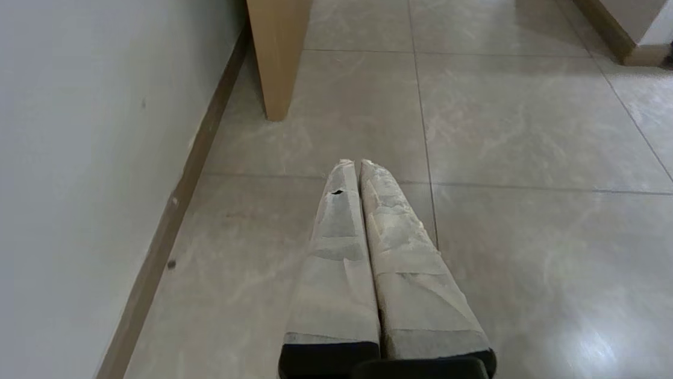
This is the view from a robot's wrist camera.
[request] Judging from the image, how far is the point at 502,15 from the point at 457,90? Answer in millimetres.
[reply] about 557mm
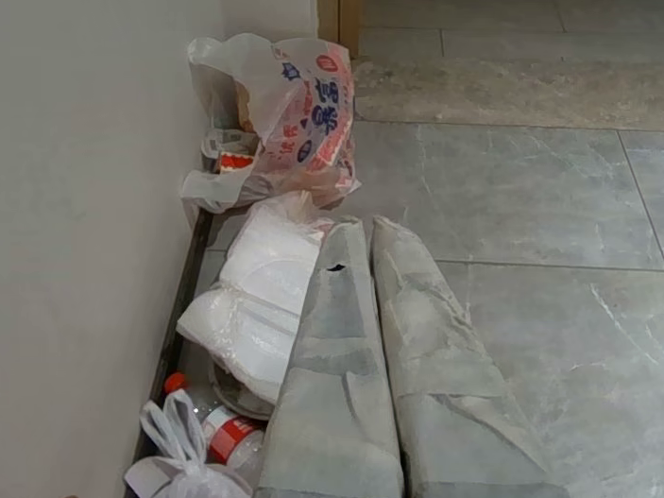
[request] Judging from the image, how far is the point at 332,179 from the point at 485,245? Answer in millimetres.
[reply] about 279mm
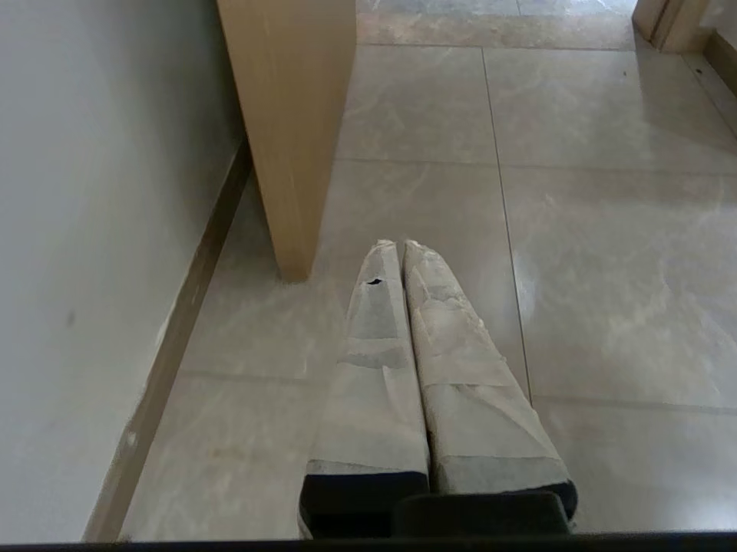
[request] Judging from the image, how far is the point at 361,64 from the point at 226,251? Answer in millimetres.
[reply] about 831mm
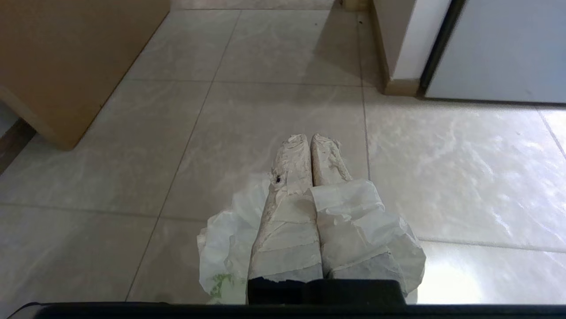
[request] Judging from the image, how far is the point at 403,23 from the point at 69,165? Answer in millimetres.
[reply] about 1198mm
